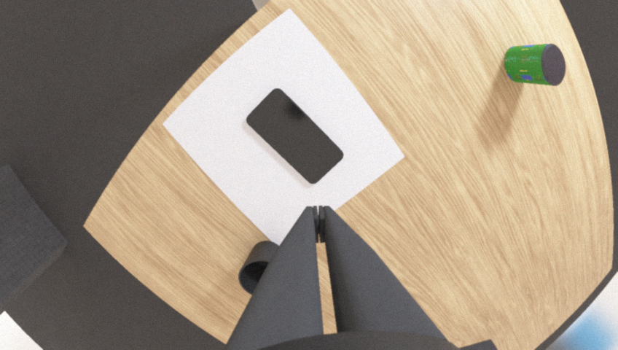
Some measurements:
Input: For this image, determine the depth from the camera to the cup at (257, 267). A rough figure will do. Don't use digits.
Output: fifty-one centimetres
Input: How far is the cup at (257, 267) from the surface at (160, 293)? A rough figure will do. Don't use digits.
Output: twenty-six centimetres
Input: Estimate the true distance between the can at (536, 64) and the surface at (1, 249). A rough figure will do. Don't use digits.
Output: two hundred forty-nine centimetres
